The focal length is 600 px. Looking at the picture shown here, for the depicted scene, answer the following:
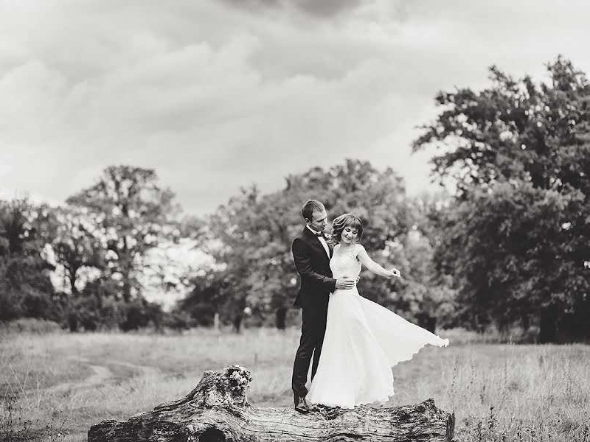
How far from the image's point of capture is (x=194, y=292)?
1679 inches

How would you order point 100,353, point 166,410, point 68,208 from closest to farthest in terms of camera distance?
1. point 166,410
2. point 100,353
3. point 68,208

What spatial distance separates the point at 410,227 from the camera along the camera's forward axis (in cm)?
3359

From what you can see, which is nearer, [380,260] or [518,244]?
[518,244]

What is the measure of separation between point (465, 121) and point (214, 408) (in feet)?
63.8

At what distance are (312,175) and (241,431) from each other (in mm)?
30102

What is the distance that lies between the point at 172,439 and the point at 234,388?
81cm

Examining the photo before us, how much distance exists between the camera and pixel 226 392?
6394 millimetres

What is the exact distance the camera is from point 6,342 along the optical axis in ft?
69.4

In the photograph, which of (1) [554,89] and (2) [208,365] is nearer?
(2) [208,365]

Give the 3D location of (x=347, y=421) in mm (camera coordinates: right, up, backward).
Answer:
(547, -2083, -6229)

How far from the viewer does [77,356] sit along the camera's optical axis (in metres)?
19.7

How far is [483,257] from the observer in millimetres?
20687

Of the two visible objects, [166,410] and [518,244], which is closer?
[166,410]

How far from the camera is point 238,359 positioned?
60.3ft

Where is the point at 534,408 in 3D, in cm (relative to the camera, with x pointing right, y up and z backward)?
(345, -271, -865)

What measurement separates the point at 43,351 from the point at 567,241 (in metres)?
17.1

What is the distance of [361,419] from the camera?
6259mm

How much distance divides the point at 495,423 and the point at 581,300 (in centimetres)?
1312

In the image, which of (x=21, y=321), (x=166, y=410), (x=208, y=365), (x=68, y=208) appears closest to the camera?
(x=166, y=410)

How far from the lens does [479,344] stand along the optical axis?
19.7 meters

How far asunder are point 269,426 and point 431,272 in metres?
26.9

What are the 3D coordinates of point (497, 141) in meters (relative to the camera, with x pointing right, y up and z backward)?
(7.36, 2.88, -21.79)
